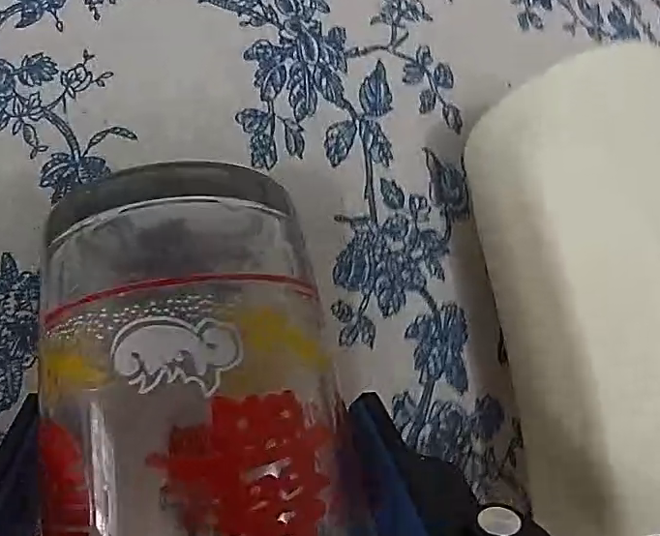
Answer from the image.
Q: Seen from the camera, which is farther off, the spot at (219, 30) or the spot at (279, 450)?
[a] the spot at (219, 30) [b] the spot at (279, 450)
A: [a]
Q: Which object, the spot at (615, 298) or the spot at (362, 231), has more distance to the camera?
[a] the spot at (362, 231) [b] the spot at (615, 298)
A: [a]
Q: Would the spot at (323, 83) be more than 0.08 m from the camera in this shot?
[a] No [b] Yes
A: [b]
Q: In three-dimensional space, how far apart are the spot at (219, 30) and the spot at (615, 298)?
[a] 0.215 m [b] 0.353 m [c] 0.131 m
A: [c]
